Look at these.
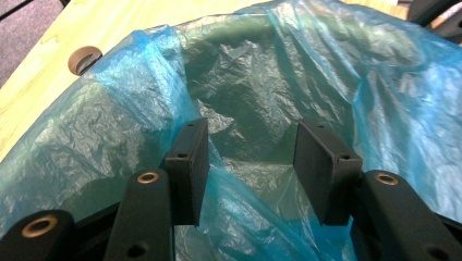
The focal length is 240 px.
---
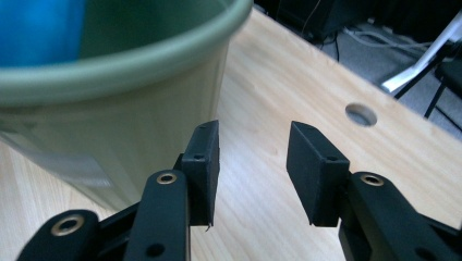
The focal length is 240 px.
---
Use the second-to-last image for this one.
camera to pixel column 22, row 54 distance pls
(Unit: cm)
It's 107.6cm away.
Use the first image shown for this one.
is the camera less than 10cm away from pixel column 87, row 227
Yep.
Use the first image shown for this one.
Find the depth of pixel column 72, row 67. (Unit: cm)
Around 32.9cm.
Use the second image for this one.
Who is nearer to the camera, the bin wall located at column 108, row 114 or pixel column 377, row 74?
The bin wall located at column 108, row 114 sits closer.
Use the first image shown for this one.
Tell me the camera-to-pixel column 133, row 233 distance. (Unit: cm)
5.0cm or so.
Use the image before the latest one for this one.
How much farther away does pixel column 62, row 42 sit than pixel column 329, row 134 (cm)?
Around 25.5cm, I think.
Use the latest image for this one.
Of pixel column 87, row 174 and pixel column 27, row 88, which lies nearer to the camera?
Pixel column 27, row 88 sits closer.
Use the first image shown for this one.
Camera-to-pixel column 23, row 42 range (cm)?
Somewhere near 109.7cm.
